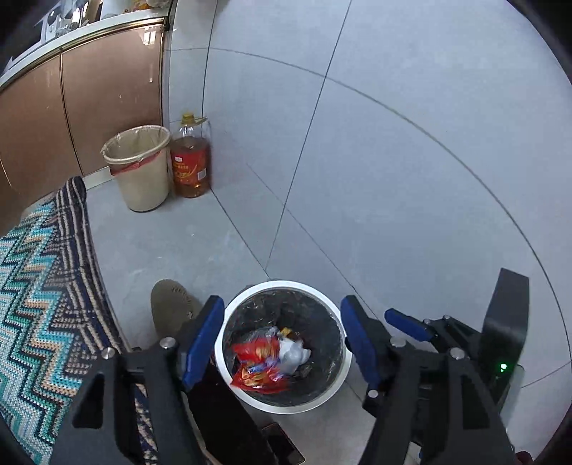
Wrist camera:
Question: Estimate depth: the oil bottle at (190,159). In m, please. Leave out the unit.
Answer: 0.735

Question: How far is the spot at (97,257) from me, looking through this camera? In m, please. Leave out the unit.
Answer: 0.603

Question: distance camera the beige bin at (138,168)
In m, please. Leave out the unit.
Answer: 0.594

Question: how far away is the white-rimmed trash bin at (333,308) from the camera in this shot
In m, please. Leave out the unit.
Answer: 0.407

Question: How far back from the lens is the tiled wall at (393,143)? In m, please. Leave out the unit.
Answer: 0.240

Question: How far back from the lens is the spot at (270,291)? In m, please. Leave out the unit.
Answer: 0.411

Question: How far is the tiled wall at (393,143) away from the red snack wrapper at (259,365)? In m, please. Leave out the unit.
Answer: 0.462

